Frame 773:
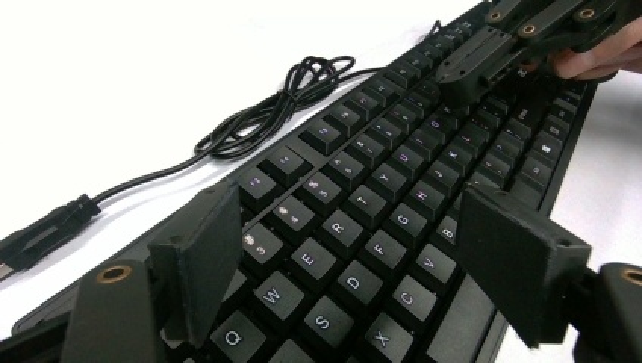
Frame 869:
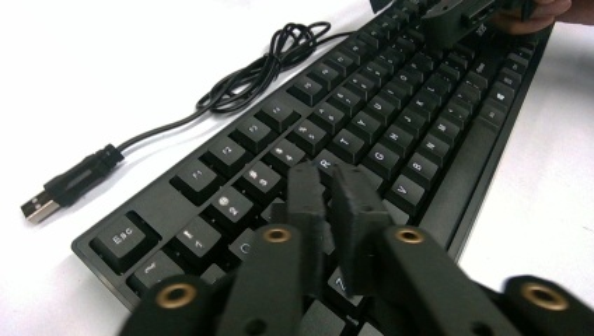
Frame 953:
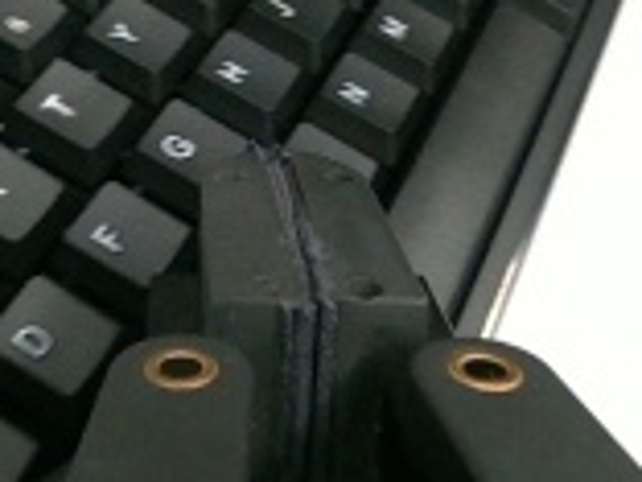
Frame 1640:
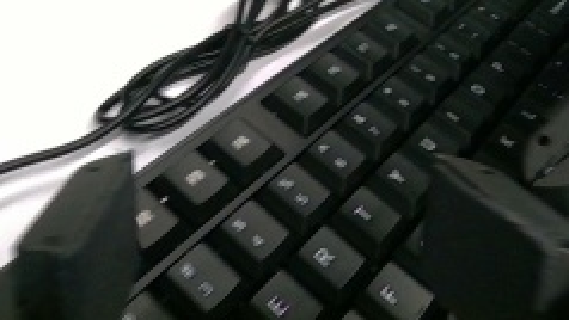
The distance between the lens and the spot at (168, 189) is 0.140 meters.
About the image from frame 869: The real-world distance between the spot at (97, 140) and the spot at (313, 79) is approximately 0.129 meters.
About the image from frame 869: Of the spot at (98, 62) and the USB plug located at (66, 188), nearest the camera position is the USB plug located at (66, 188).
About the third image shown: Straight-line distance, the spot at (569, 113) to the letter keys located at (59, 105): 0.096 meters.
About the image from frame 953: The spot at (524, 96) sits 0.167 meters from the camera.
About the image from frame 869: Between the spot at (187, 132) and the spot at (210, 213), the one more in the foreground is the spot at (210, 213).
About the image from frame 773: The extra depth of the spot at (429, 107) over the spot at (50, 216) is 0.069 meters.
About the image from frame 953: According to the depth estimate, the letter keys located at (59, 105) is 0.134 meters from the camera.
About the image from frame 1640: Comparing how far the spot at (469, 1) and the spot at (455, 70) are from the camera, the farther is the spot at (469, 1).
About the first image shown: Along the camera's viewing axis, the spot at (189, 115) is 0.196 meters out.
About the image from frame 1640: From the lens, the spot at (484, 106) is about 0.189 meters away.
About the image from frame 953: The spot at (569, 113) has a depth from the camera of 0.174 meters.
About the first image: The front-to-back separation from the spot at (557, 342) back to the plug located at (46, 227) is 0.060 meters.
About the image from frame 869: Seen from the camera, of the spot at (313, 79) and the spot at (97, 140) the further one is the spot at (313, 79).
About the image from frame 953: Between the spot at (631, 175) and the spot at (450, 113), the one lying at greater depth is the spot at (631, 175).
